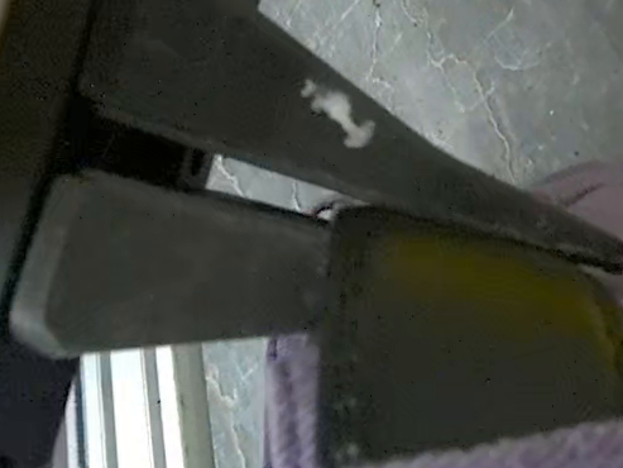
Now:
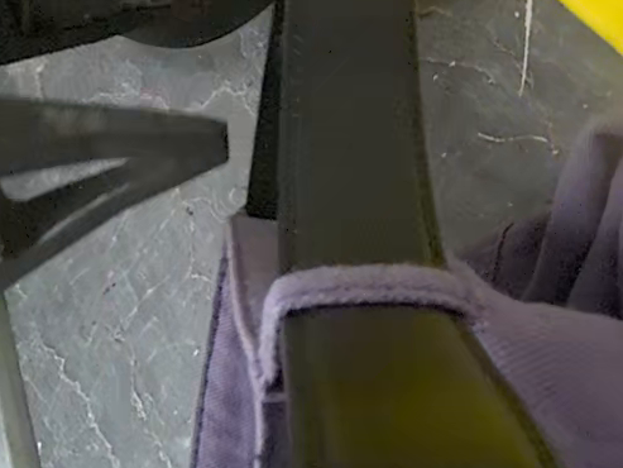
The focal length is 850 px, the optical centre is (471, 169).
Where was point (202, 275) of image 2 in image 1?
[383, 81]
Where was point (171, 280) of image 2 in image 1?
[349, 79]
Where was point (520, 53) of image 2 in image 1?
out of view
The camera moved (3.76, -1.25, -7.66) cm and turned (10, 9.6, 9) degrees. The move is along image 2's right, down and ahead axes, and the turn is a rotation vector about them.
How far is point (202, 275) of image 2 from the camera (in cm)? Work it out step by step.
Match in image 1: (383, 81)
Lens distortion: small, but non-square pixels can throw off triangulation
Depth by eye ≈ 40.6 cm
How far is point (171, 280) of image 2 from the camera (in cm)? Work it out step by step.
Match in image 1: (349, 79)
Lens distortion: small, but non-square pixels can throw off triangulation
Depth by eye ≈ 41.4 cm
